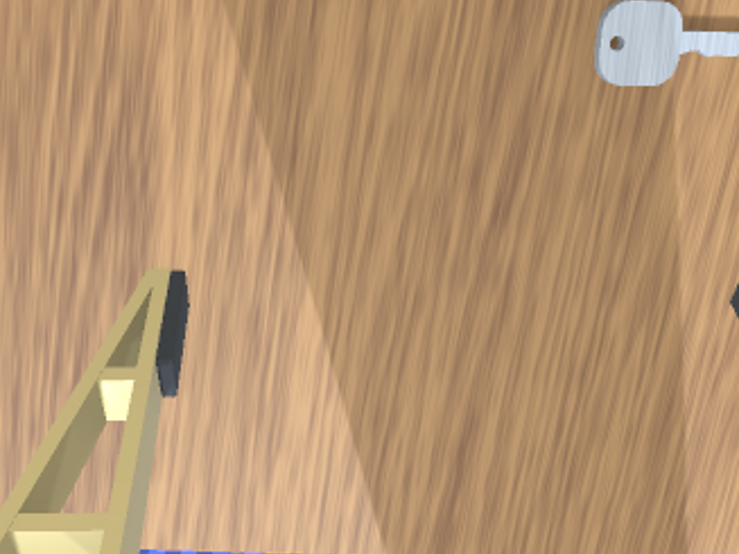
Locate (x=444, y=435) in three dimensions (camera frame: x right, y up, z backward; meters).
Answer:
(0.021, -0.046, -0.262)

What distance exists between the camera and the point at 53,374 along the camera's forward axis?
9.13 inches

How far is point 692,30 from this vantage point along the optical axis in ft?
0.758

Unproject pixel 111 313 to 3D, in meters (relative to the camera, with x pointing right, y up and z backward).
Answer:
(-0.070, -0.010, -0.229)

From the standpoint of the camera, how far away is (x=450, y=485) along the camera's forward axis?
0.880 ft

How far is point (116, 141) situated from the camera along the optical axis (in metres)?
0.213

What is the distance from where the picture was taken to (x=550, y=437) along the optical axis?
0.269 metres

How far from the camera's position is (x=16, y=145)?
208 millimetres

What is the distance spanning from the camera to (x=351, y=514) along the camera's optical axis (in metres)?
0.265

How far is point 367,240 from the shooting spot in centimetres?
23.5

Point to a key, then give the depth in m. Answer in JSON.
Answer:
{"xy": [658, 41], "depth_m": 0.227}
